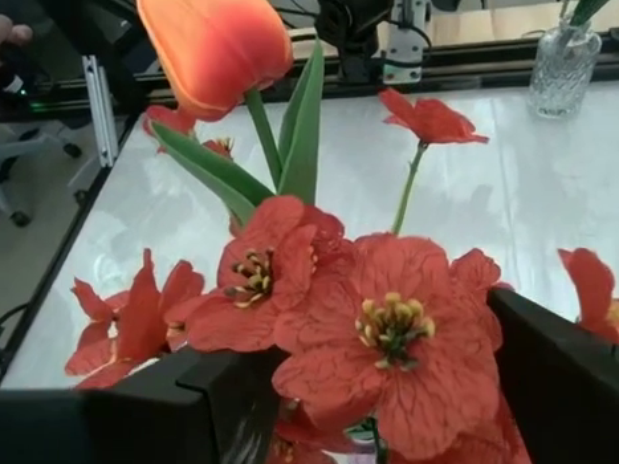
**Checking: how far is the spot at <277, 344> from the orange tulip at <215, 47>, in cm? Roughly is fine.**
8 cm

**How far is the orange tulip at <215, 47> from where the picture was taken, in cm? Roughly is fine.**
11 cm

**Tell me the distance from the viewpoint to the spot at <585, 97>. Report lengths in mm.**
500 mm

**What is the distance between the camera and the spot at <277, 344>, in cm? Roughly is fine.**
8 cm

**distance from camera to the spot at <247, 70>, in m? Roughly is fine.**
0.11 m

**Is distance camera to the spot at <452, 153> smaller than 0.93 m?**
yes

